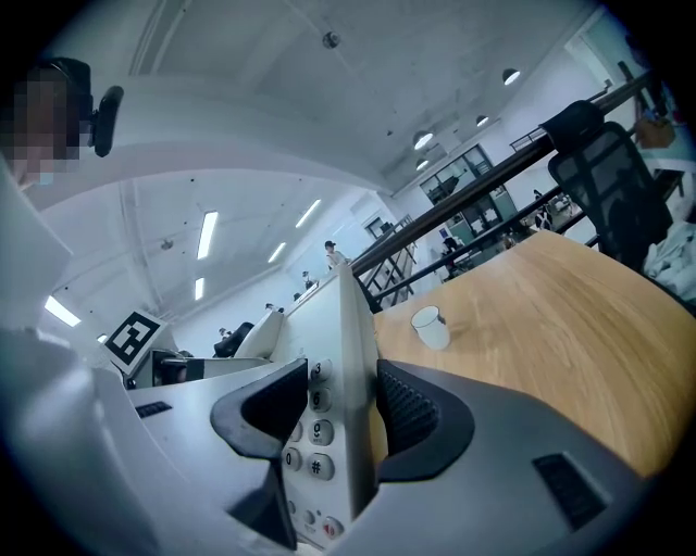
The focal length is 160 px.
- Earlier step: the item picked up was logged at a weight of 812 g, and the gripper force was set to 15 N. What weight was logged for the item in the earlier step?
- 812 g
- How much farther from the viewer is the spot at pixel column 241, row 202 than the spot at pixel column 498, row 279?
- Roughly 270.1 centimetres.
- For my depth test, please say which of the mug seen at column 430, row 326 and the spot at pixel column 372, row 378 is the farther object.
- The mug seen at column 430, row 326.
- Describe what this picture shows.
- A gripper holds a white telephone or handset with number keys beside a wooden table with a white cup on it, in a large office-like room with railings and people in the background.
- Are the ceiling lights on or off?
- They are on.
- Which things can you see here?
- A white phone with a keypad, gripper jaws, a white cup, a wooden table, a black mesh chair, railings, ceiling lights and some people.
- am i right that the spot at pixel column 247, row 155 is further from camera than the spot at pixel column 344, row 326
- Yep.
